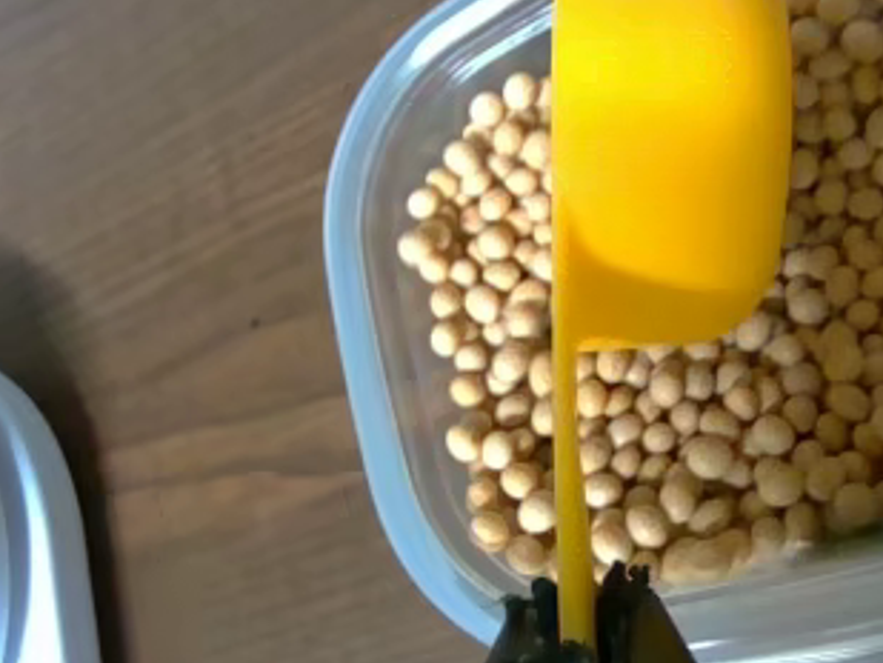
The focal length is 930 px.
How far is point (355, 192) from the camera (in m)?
0.165
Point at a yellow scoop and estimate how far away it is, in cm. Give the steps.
Pixel: (672, 32)
Endpoints: (555, 272), (772, 272)
Size in the image = 772 − 555 = 217 px
Physical size ≈ 2.9 cm
Depth = focal length × physical size ÷ size in the image = 930 × 2.9 ÷ 217 = 12.4 cm
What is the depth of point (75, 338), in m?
0.301
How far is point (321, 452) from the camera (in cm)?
25.3
